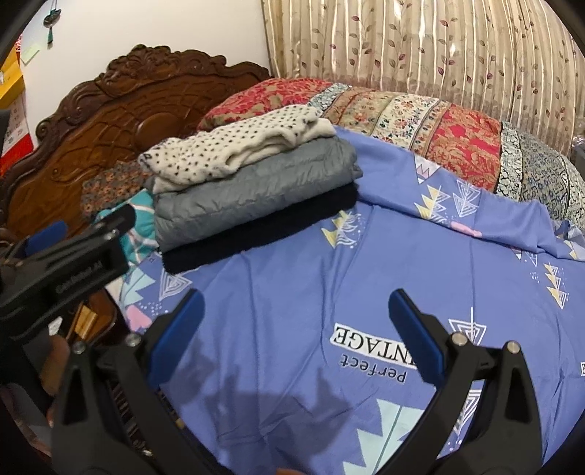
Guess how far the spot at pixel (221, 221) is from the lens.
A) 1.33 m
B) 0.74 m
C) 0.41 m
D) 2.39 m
C
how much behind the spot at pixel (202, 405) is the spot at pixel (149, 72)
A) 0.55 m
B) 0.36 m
B
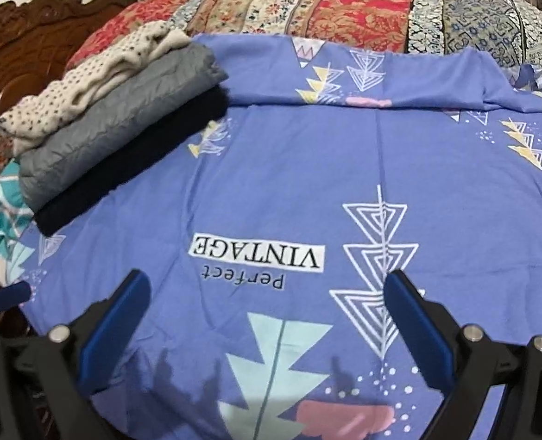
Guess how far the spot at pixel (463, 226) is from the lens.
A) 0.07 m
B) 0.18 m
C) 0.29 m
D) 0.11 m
C
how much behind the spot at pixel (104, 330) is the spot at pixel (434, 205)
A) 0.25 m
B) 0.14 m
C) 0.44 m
A
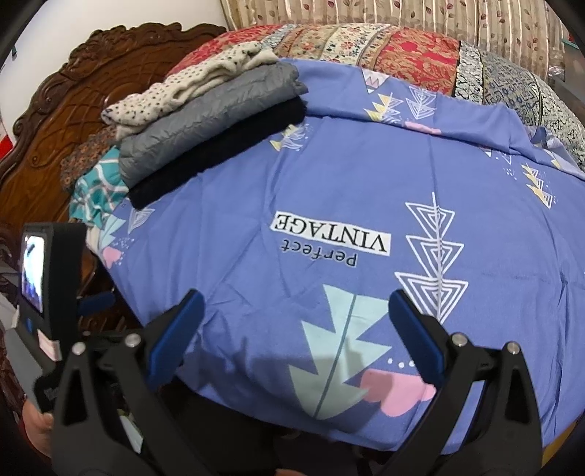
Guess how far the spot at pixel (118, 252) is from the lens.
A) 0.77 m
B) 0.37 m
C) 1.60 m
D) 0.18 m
B
